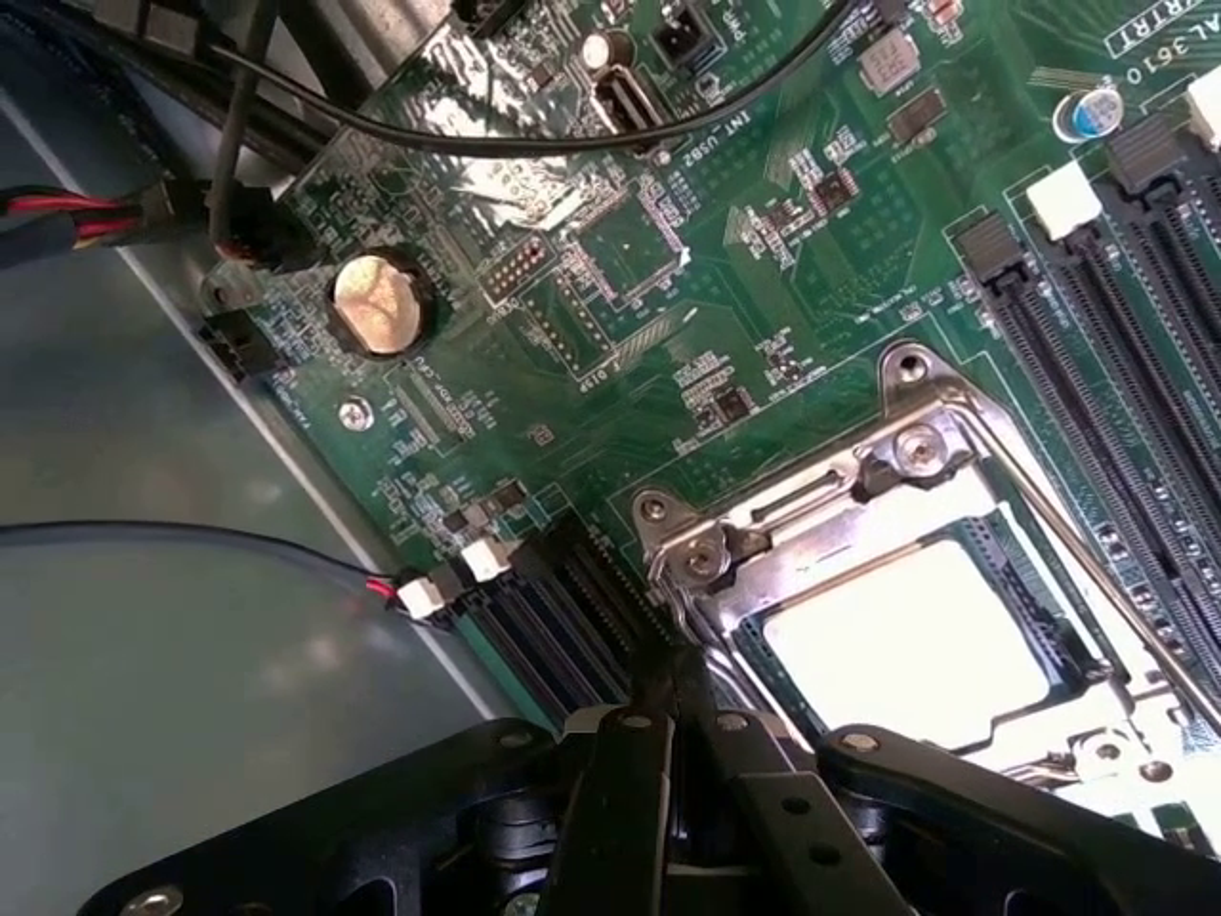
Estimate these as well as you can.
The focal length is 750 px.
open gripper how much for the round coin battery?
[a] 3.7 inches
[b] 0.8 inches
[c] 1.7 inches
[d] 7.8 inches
b
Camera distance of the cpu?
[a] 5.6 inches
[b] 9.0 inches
a
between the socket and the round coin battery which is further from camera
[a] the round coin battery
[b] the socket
a
